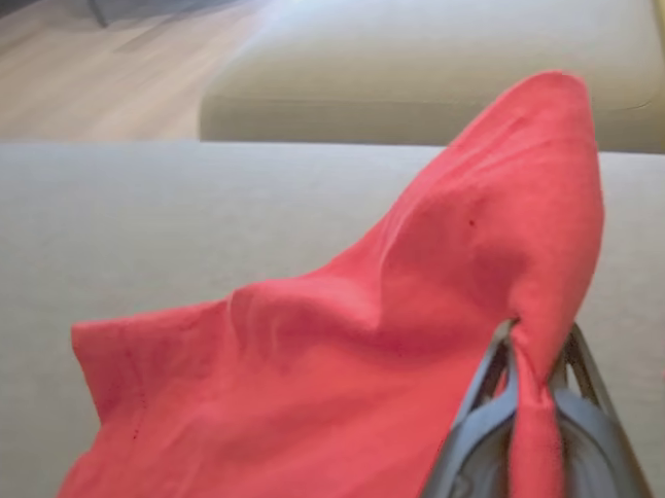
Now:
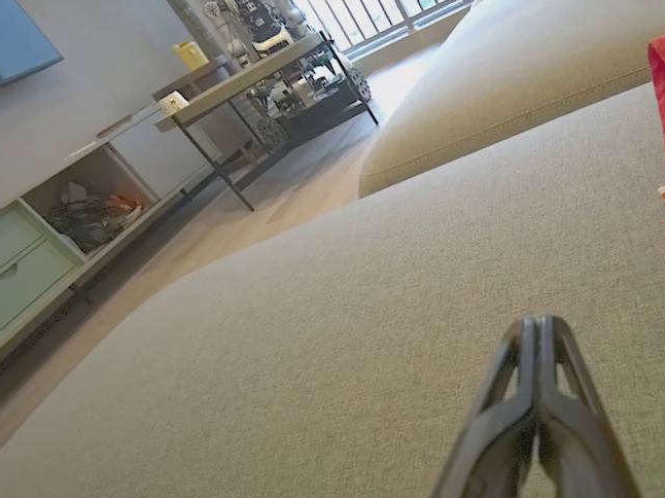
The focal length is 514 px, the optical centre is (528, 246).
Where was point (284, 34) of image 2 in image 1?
out of view
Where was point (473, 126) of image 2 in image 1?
[359, 90]
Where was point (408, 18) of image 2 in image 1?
out of view
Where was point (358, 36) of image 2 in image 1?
out of view
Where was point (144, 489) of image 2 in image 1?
out of view
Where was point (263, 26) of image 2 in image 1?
out of view
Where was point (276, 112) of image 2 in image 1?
out of view
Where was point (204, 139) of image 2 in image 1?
out of view
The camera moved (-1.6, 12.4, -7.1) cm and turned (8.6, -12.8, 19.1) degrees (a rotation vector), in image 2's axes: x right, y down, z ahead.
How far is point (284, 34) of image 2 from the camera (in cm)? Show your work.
Same point in image 1: out of view, so can't triangulate
Estimated depth: about 269.9 cm
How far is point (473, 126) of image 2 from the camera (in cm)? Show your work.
Same point in image 1: (359, 90)
Lens distortion: small
Corrected for the turn = (359, 90) rotated by (-8.6, 12.8, -19.1) degrees = (455, 216)
Parallax in y = 216 - 126 = 90 px
Pixels from centre = 216 - 246 = -30 px
Depth = (focal length * move down - pixels from centre * move ahead) / parallax = (514 * 12.4 - (-30) * (-7.1)) / 90 = (6373.6 - 213) / 90 = 6160.6 / 90 = 68.5 cm
